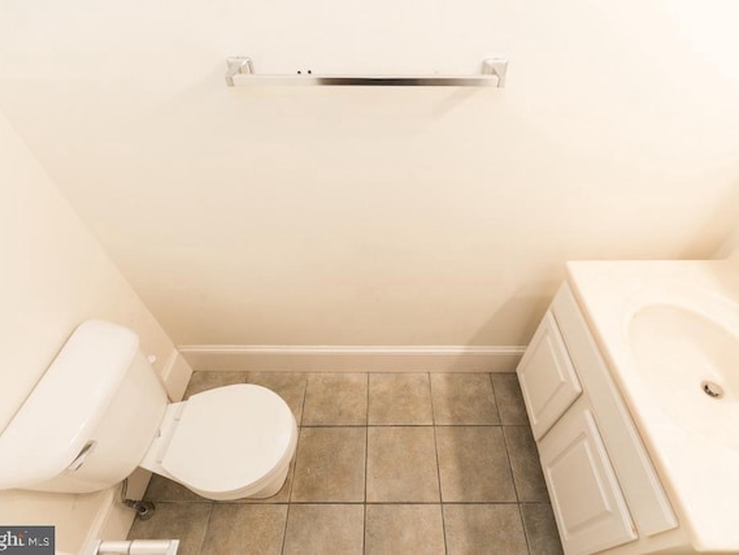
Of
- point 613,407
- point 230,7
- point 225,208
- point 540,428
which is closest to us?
point 230,7

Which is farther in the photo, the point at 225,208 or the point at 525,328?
the point at 525,328

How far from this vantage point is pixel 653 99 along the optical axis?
34.8 inches

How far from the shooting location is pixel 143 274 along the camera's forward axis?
1.39m

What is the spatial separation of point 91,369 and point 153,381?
0.22m

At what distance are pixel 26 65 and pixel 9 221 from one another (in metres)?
0.36

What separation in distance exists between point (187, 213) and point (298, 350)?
781 mm

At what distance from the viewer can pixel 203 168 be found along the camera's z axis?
106 cm

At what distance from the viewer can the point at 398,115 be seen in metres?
0.94

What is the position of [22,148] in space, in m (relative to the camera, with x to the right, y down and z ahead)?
(-0.88, -0.32, 1.01)

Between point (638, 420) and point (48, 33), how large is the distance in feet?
4.90

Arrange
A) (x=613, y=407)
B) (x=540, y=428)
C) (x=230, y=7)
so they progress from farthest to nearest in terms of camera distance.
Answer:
1. (x=540, y=428)
2. (x=613, y=407)
3. (x=230, y=7)

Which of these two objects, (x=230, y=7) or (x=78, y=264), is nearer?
(x=230, y=7)

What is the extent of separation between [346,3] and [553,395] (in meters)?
1.24

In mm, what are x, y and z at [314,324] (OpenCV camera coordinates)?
(-221, 191, 1596)

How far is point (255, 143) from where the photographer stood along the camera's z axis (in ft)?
3.29

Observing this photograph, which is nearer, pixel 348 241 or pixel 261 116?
pixel 261 116

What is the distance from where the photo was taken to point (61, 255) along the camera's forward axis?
113 cm

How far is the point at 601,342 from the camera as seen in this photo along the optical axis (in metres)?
0.97

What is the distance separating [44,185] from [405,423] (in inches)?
58.0

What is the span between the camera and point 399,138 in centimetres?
98

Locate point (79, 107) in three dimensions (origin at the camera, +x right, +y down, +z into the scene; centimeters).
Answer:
(-69, -40, 94)

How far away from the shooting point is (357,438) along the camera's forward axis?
1.63 m
